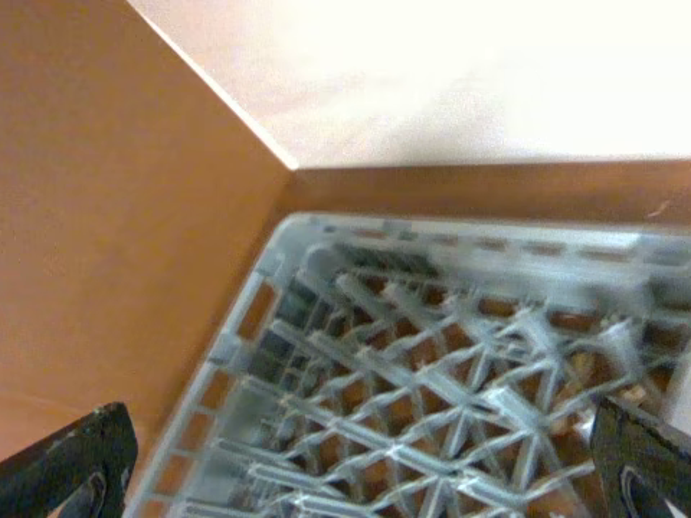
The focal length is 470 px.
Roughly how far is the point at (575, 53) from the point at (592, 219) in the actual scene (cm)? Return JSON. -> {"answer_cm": 13.5}
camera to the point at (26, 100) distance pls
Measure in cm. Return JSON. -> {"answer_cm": 48.2}
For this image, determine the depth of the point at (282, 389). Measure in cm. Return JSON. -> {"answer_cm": 47.3}
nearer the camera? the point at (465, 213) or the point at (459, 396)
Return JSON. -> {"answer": "point at (459, 396)"}
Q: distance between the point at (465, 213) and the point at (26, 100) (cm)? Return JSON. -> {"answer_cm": 46.0}
